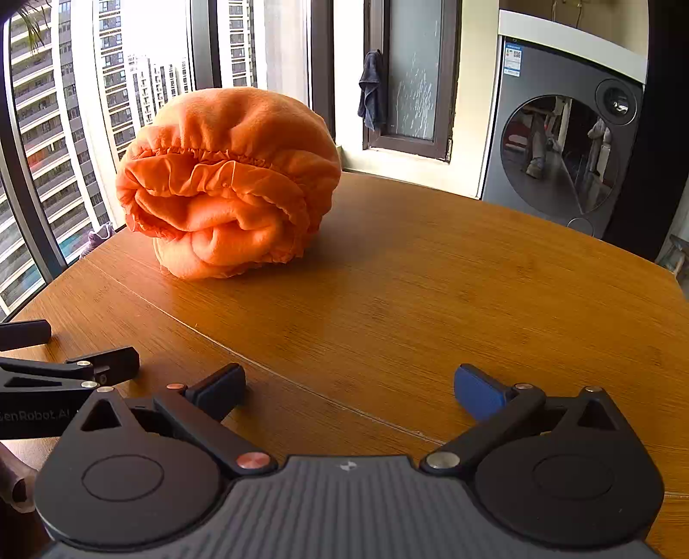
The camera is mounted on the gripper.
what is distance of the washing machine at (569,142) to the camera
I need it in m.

0.951 meters

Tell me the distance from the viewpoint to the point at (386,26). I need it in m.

1.087 meters

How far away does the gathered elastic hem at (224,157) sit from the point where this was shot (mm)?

190 millimeters

